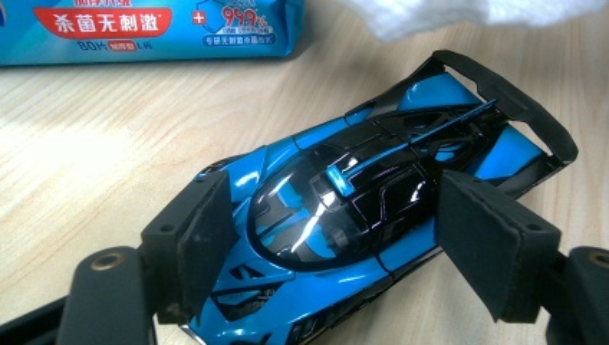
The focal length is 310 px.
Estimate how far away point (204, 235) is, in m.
0.073
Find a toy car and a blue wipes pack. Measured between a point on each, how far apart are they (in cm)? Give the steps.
Toy car: at (335, 189), depth ≈ 9.9 cm
Blue wipes pack: at (56, 32), depth ≈ 15.3 cm
Difference in the image plane ≈ 15.2 cm
Depth difference = 15.3 - 9.9 = 5.4 cm
Straight-line distance = √(difference in the image plane² + depth difference²) = √(15.2² + 5.4²) = 16.1 cm
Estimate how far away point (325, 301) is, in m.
0.089
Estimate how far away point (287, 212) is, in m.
0.102
